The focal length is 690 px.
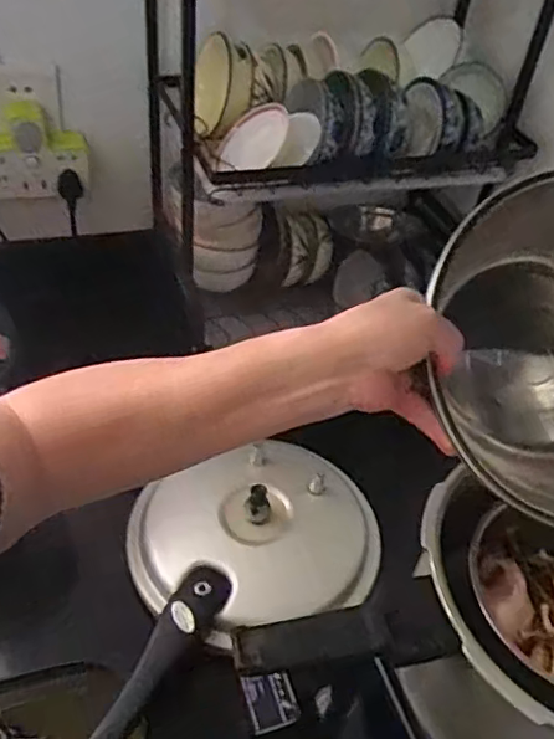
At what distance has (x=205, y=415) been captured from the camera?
0.42m

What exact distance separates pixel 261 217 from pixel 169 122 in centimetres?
15.7

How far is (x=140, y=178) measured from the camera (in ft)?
3.27

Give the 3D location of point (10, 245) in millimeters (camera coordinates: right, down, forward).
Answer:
(-348, -161, 908)

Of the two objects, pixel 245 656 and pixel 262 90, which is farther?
pixel 262 90

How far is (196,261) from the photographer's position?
0.89m

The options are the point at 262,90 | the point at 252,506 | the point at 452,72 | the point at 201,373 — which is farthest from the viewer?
the point at 452,72

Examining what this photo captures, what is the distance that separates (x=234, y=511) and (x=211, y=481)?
4.8 centimetres

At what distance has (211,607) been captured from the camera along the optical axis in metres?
0.64

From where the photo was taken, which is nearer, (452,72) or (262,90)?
(262,90)

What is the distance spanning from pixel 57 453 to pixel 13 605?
1.282 feet

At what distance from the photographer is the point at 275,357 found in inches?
16.32

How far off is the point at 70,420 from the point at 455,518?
0.33 metres

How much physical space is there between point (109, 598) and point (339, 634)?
1.186ft

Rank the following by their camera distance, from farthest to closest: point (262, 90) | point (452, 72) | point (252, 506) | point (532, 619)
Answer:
point (452, 72) → point (262, 90) → point (252, 506) → point (532, 619)

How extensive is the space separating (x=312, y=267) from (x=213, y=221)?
0.562ft

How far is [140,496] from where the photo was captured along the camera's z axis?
0.73 meters

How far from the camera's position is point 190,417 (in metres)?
0.42

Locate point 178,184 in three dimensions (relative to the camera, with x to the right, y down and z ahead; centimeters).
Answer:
(-12.2, -22.7, 86.0)

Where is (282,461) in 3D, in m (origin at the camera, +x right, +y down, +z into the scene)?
(0.006, 0.103, 0.764)

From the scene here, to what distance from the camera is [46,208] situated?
2.842 ft

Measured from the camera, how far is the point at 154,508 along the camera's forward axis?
72.2 centimetres
